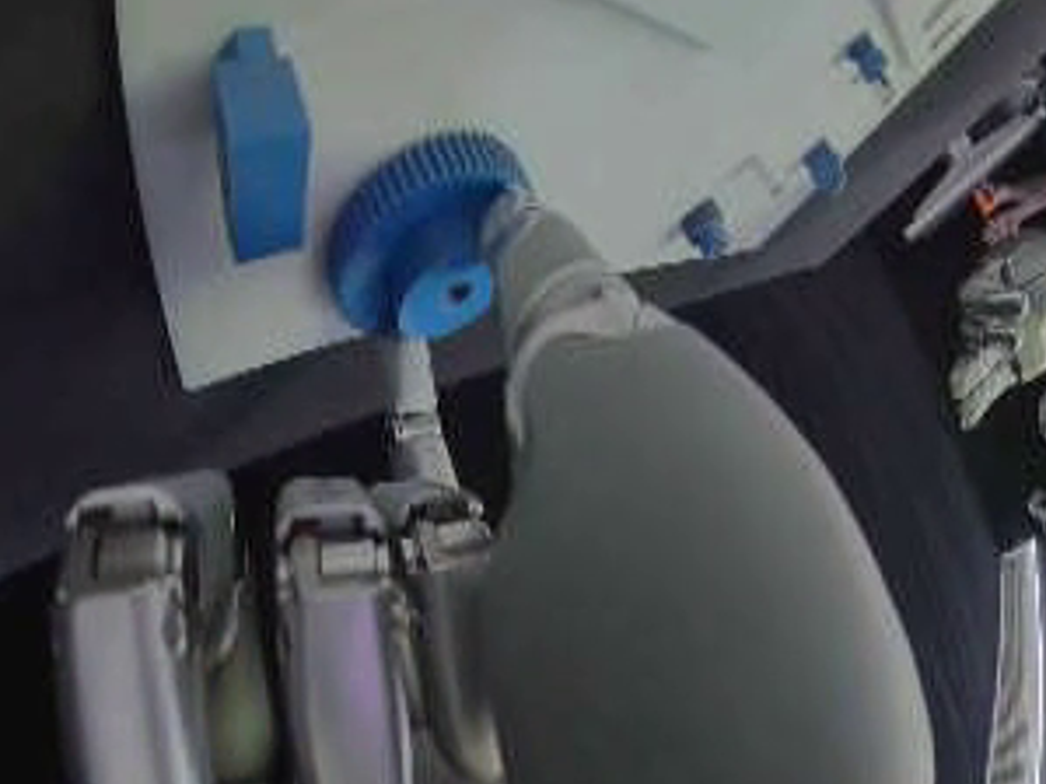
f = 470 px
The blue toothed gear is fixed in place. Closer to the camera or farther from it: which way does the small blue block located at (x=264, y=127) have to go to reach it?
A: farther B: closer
A: farther
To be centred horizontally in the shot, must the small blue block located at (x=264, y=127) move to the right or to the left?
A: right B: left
A: right
